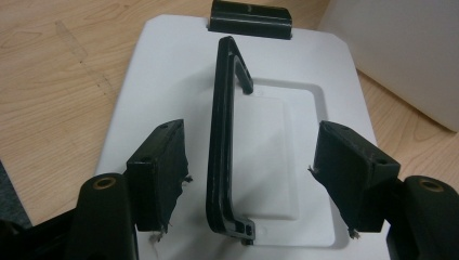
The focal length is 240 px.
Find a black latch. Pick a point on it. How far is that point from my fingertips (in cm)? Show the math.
Where the fingertips would meet: pixel (249, 145), depth ≈ 11.4 cm
Black latch: pixel (238, 18), depth ≈ 19.4 cm
Forward = object depth - fingertip depth = 19.4 - 11.4 = 8.0 cm
Right of the fingertips ≈ -0.2 cm
Down from the fingertips ≈ -10.0 cm
Distance = sqrt(forward^2 + right^2 + down^2) = sqrt(8.0^2 + (-0.2)^2 + (-10.0)^2) = 12.8 cm
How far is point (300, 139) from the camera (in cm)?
16.2
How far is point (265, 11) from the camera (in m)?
0.199
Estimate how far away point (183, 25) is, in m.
0.200
